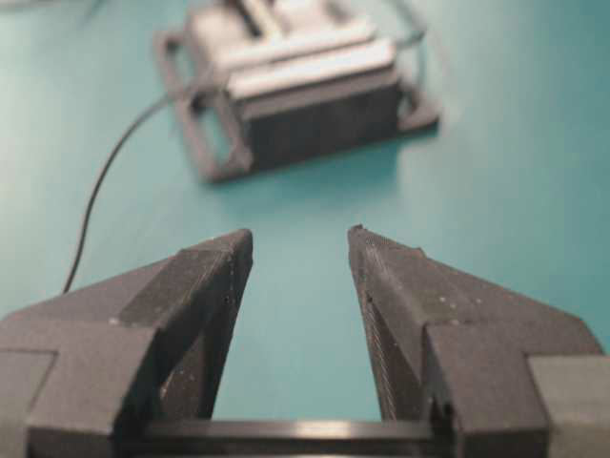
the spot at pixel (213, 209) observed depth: 37.1 cm
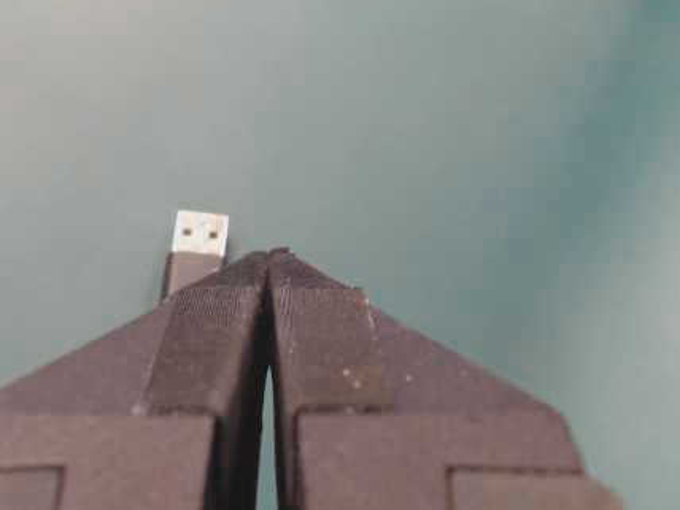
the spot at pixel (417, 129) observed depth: 26.9 cm
